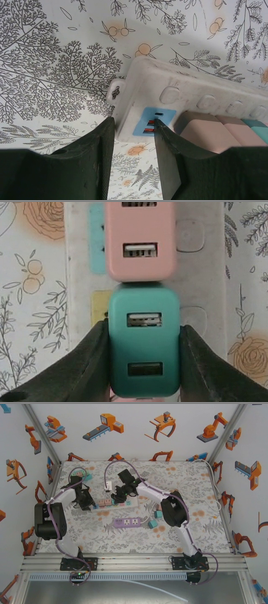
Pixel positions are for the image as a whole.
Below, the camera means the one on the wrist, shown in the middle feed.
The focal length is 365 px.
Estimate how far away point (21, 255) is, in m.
0.20
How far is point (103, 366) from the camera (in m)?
0.10
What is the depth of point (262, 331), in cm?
21.1
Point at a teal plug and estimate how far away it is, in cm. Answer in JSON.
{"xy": [142, 314], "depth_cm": 12.9}
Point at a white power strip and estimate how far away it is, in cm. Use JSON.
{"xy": [200, 204], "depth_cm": 17.6}
